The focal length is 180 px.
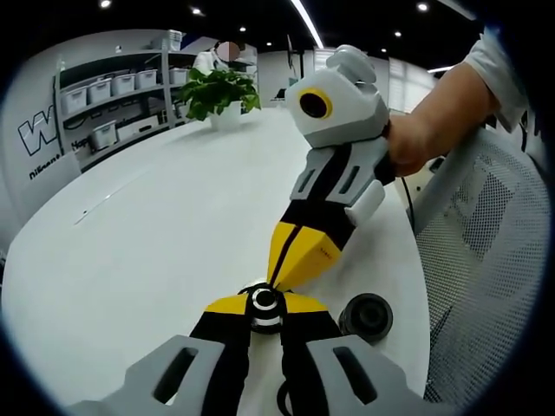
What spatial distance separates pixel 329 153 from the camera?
0.155 metres

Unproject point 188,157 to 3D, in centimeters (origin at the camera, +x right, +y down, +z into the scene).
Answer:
(-23.0, -14.5, 44.8)

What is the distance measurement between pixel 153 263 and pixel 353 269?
0.211m

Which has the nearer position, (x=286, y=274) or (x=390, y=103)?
(x=286, y=274)

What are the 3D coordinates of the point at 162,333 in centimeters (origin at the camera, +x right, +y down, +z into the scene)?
(-9.1, 10.1, 10.6)

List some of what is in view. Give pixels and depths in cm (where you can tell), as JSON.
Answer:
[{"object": "small metal wheel", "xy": [264, 307], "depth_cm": 11.6}, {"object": "mesh chair", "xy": [486, 261]}]

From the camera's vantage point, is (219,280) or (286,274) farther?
(219,280)

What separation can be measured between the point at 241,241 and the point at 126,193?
0.307m

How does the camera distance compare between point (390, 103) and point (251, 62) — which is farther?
point (390, 103)

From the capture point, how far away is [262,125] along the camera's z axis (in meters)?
0.778

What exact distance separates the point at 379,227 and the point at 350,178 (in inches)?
5.07

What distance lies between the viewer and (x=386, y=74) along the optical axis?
3354mm

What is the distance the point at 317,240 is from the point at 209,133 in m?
0.759

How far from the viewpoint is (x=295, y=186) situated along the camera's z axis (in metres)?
0.165

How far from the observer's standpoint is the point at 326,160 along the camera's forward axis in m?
0.153

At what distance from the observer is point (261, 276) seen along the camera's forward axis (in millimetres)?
160

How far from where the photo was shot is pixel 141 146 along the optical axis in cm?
68.5

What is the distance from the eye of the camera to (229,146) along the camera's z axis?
49.4 centimetres
